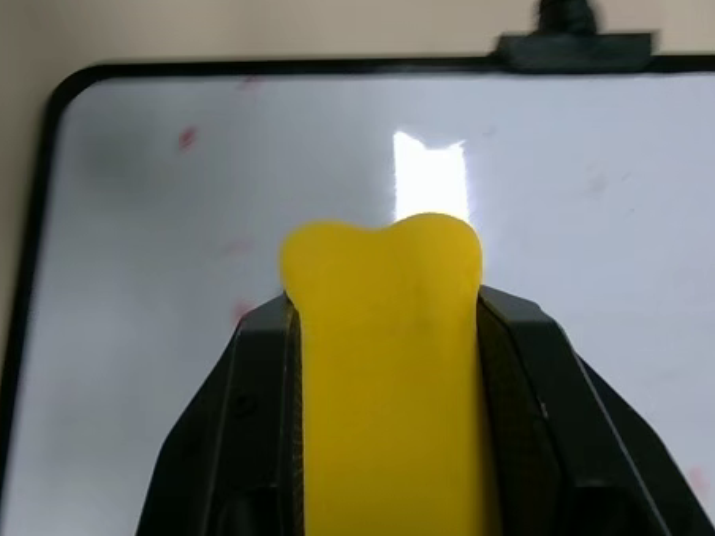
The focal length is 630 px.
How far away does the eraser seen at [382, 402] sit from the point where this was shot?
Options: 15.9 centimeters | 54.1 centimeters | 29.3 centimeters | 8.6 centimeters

8.6 centimeters

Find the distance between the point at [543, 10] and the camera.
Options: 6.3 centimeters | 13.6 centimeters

13.6 centimeters

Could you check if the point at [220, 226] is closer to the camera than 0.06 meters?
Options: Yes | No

No

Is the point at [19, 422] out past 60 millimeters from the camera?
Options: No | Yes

Yes

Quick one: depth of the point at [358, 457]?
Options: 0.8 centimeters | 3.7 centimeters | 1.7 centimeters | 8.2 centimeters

8.2 centimeters

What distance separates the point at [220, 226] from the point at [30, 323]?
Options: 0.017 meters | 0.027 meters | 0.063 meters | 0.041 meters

0.041 meters

